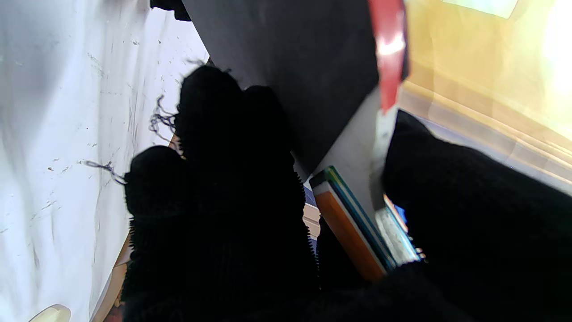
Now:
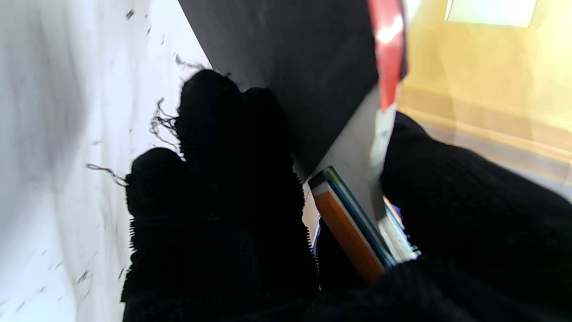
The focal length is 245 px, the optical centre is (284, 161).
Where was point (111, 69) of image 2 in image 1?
out of view
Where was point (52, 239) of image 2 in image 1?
[95, 118]
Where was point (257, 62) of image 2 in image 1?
on the gripper
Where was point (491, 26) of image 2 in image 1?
[478, 12]
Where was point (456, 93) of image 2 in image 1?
[438, 68]
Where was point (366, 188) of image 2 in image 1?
on the gripper
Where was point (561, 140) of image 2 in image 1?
[514, 120]
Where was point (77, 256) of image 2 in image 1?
[108, 143]
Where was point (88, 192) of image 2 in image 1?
[124, 87]
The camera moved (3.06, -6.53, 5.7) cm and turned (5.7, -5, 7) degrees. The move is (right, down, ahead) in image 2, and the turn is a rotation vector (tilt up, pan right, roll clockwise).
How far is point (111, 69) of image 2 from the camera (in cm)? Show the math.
In image 1: out of view, so can't triangulate
Depth by eye ≈ 22.5 cm
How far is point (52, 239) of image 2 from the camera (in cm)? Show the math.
In image 1: (95, 118)
Lens distortion: small
With the camera's turn undone = (95, 118) rotated by (-5.7, 5, -7) degrees = (126, 165)
Parallax in x = 126 − 52 = 74 px
Pixels from centre = 126 − 284 = -158 px
Depth = (focal length × move right − pixels from centre × move ahead) ÷ parallax = (245 × 3.06 − (-158) × 5.7) ÷ 74 = (749.7 − (-900.6)) ÷ 74 = 1650.3 ÷ 74 = 22.3 cm
